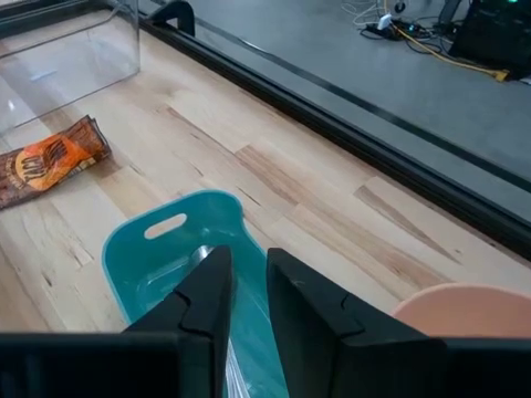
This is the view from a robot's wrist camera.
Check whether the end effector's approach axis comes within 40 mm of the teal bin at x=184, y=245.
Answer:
nope
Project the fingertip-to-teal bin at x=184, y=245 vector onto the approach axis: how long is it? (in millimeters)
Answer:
159
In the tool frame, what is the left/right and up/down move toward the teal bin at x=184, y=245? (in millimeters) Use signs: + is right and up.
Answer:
(-37, -79)
